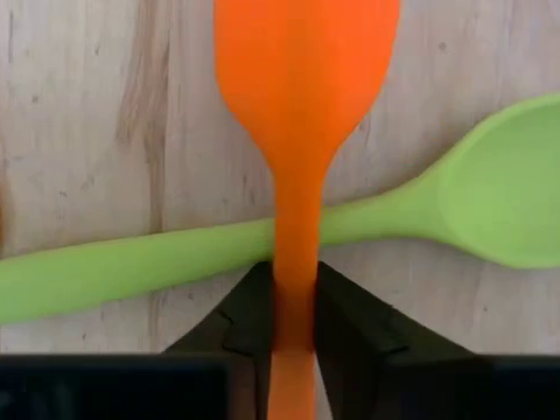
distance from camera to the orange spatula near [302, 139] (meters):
0.083
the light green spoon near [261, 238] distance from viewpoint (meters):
0.090
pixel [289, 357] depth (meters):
0.090
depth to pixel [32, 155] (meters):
0.089
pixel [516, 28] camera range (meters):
0.099
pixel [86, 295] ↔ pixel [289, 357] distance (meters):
0.051
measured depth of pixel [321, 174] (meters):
0.086
